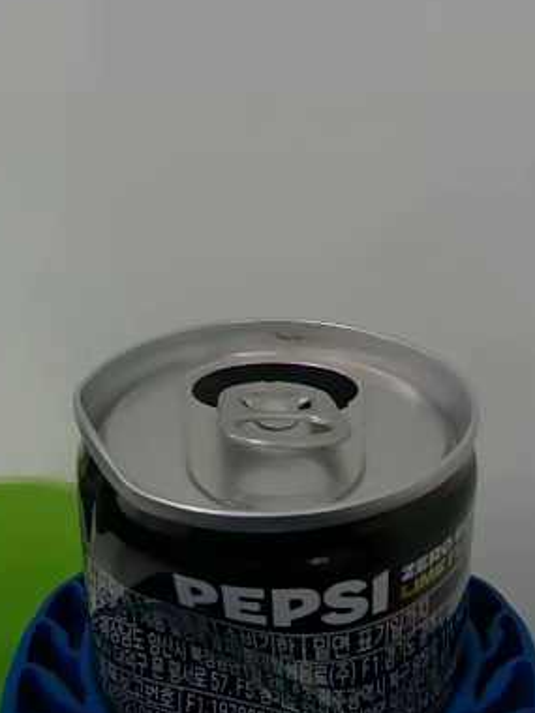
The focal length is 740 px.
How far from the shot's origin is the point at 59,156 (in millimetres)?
296

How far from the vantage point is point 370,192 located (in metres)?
0.206

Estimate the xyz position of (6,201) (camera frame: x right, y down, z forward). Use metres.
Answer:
(-0.119, -0.071, 0.335)

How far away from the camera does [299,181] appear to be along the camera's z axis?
221mm

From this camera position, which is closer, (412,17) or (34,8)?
(412,17)

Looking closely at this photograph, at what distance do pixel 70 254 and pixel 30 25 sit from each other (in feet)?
0.300

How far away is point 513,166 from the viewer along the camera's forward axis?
178mm

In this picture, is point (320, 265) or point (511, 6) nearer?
point (511, 6)

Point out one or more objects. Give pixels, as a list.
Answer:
- can (278, 558)

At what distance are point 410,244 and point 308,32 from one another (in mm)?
65

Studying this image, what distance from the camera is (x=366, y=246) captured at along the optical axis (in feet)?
0.700

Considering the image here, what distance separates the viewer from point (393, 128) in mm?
194

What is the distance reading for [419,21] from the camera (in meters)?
0.179

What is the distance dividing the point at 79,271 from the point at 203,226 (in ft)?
0.275

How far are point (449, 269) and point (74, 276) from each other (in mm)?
180

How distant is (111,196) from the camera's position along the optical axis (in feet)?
0.927

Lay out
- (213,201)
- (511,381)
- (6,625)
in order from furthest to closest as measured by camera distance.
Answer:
(6,625) > (213,201) > (511,381)

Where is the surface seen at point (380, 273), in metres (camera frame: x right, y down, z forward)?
(0.033, -0.024, 0.214)
